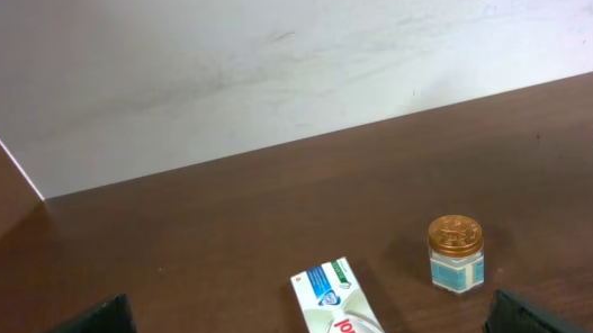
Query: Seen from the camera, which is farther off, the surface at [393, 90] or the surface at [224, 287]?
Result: the surface at [393, 90]
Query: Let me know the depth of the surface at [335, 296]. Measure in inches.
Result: 10.9 in
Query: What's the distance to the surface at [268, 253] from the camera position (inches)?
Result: 15.4 in
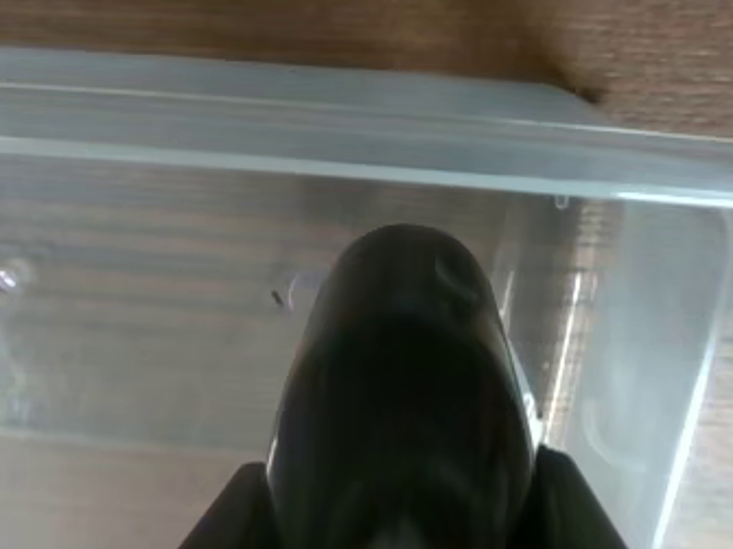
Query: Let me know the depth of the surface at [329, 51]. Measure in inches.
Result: 6.4 in
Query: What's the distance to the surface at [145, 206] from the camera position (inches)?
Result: 7.1 in
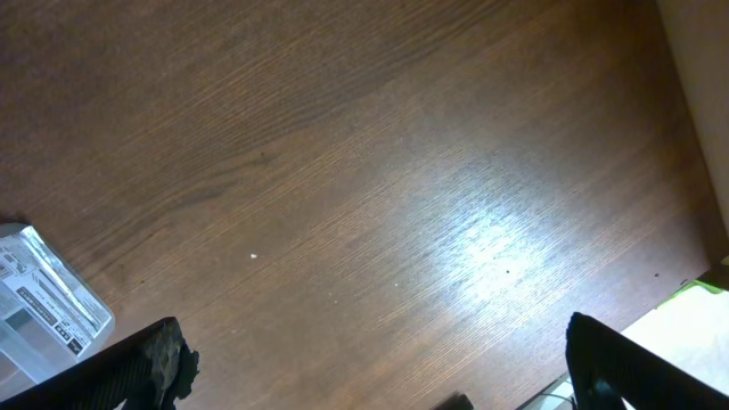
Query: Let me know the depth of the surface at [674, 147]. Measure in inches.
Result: 15.0 in
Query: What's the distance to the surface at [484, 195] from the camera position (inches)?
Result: 13.7 in
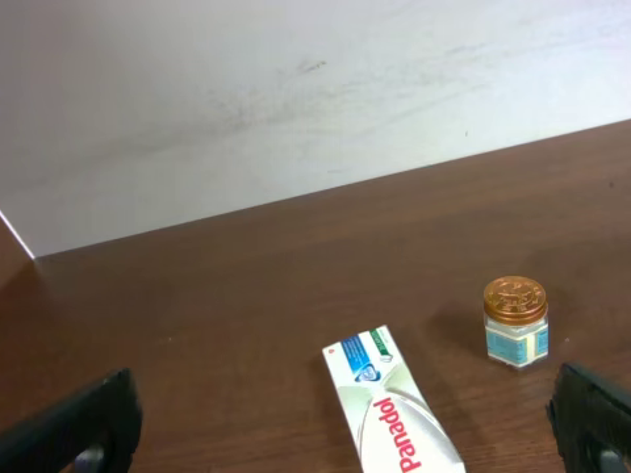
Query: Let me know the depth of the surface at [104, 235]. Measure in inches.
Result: 28.0 in
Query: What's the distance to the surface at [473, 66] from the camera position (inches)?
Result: 21.4 in
